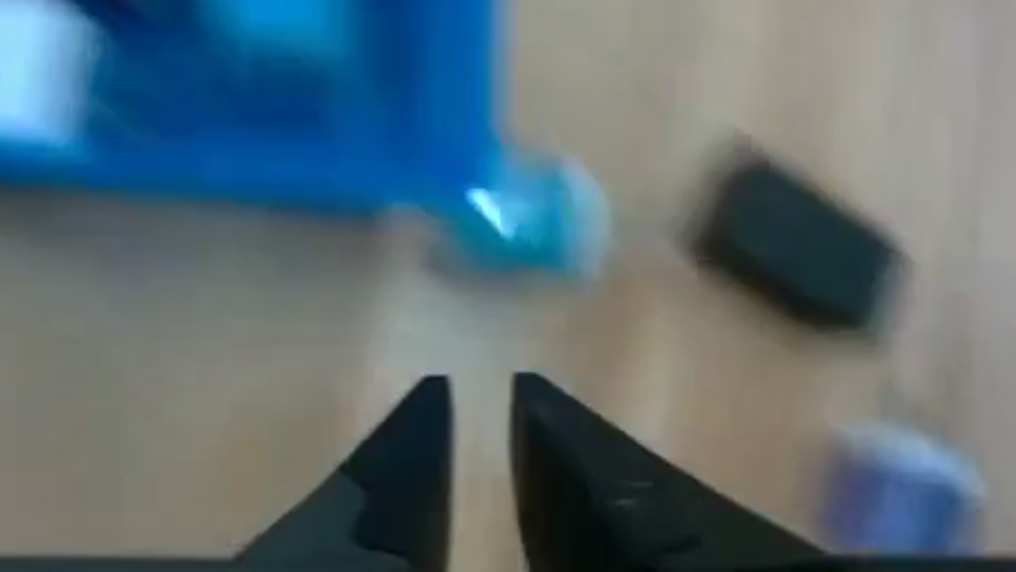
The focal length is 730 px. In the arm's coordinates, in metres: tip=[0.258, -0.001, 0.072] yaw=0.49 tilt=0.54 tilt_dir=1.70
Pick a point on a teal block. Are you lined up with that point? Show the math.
Teal block: at (523, 220)
Where the gripper would land: (386, 397)
Offset right in the picture ≈ 0.032 m
Offset up in the picture ≈ 0.044 m
Picture right, in the arm's axes = (cos(yaw), sin(yaw)) = (cos(0.49), sin(0.49)) = (0.882, 0.471)
Picture up, in the arm's axes = (-sin(yaw), cos(yaw)) = (-0.471, 0.882)
Move = offset right × picture right + offset up × picture up = 0.032 × (0.882, 0.471) + 0.044 × (-0.471, 0.882) = (0.007, 0.054) m
Target = tip + move = (0.258, -0.001) + (0.007, 0.054) = (0.265, 0.053) m
Distance to move = √(0.007² + 0.054²) = 0.054 m
Lined up (within 0.02 m)? 0.054 ≥ 0.02, so no
